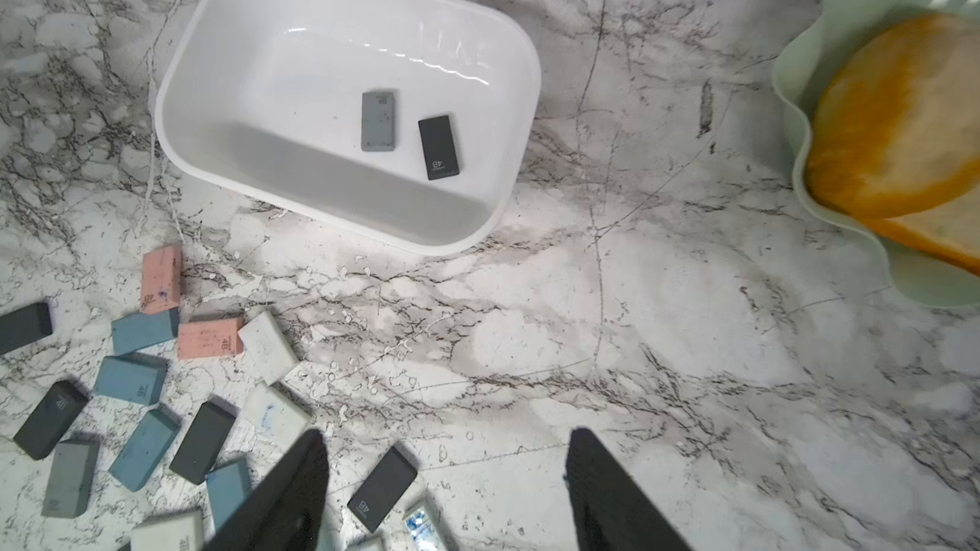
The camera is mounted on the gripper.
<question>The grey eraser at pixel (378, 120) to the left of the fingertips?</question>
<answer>yes</answer>
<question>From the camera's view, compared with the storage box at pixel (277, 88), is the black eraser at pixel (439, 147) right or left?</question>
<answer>right</answer>
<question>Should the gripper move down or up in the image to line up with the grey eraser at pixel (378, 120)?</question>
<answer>up</answer>
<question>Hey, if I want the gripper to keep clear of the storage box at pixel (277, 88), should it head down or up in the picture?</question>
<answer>down</answer>
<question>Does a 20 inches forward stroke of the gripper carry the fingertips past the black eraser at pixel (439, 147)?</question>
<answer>yes</answer>
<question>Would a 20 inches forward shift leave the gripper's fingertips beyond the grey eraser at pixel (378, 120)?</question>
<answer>yes</answer>
